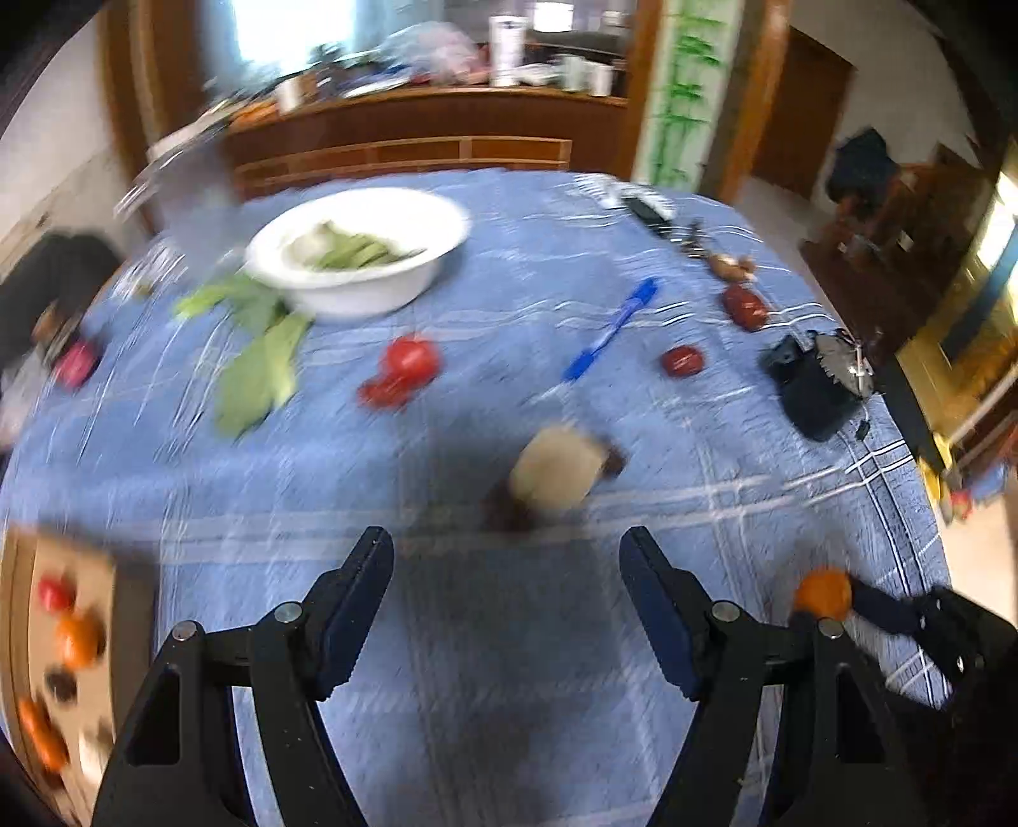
Would a hand coming straight in from the right edge of the frame pass the tomato at (x=411, y=357)'s horizontal position before reaching the red fruit at (x=684, y=360)'s?
Answer: No.
Sweeping across the picture rightward, which of the red fruit at (x=684, y=360) or the tomato at (x=411, y=357) gets touched last?
Answer: The red fruit.
